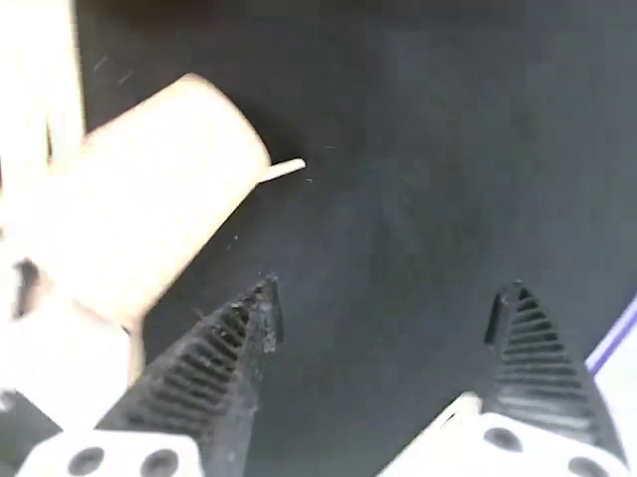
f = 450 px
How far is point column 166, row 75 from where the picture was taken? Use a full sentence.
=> Point column 166, row 75 has a depth from the camera of 20.8 centimeters.
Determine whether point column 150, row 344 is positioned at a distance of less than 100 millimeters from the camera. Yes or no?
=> no
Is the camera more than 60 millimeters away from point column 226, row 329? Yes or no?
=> yes
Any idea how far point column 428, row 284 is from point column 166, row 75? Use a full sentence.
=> Point column 428, row 284 and point column 166, row 75 are 18.9 centimeters apart.
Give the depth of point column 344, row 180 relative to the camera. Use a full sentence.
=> Relative to the camera, point column 344, row 180 sits at a depth of 24.7 centimeters.
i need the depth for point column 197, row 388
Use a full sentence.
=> Measured from the camera, point column 197, row 388 is 9.1 centimeters away.
